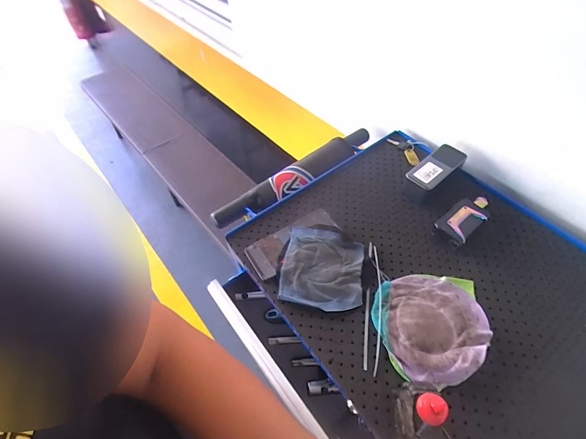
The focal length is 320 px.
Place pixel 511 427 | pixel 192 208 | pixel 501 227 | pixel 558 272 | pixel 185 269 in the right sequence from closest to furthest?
pixel 511 427
pixel 558 272
pixel 501 227
pixel 192 208
pixel 185 269

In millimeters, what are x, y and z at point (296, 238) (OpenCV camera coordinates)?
(6, 33, 564)

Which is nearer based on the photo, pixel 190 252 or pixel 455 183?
pixel 455 183

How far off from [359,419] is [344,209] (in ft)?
1.137

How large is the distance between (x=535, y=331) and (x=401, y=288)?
19.3cm

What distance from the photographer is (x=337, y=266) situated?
0.531 m

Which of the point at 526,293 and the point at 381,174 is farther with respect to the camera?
the point at 381,174

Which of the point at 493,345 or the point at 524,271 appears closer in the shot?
the point at 493,345

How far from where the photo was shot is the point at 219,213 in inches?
26.55

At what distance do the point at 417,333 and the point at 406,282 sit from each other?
0.086 m

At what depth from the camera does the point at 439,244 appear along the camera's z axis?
1.807 feet

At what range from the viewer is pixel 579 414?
0.402m

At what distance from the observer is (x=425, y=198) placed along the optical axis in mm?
607

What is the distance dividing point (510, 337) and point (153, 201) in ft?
6.967

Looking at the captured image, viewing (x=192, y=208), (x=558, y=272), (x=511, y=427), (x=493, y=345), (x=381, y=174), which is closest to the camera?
(x=511, y=427)

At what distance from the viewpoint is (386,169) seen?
66.8cm

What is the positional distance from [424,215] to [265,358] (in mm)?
374

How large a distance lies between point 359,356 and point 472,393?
5.87 inches

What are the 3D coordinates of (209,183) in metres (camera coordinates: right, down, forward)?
(-0.374, -0.162, 1.446)

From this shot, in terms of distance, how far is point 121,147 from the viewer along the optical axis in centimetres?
237.5

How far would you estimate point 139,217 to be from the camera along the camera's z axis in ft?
7.333

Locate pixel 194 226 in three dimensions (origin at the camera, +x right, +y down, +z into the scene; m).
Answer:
(-0.634, 0.045, 2.065)

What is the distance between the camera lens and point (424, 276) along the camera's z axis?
1.695 ft
